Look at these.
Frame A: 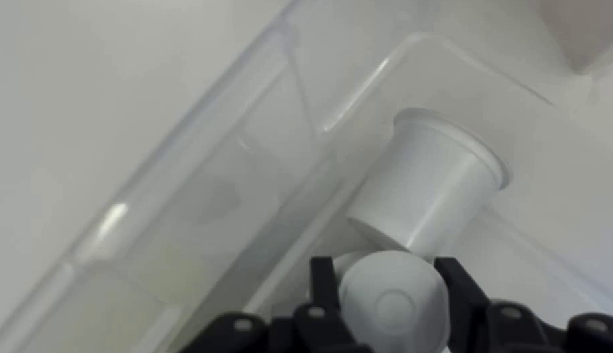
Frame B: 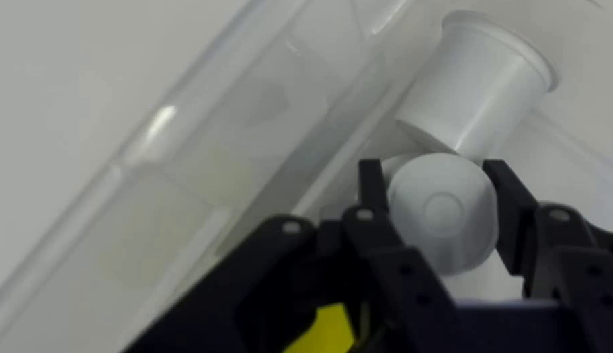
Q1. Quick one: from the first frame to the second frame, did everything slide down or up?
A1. Up.

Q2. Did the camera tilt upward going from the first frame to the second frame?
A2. No.

